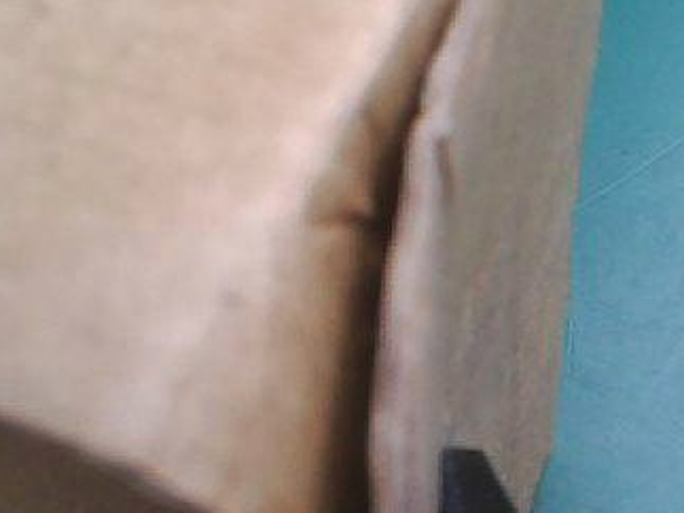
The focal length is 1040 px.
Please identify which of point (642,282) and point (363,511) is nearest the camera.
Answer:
point (363,511)
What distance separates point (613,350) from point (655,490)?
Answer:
34 mm
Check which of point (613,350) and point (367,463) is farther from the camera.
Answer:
point (613,350)
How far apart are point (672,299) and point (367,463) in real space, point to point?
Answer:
178 mm
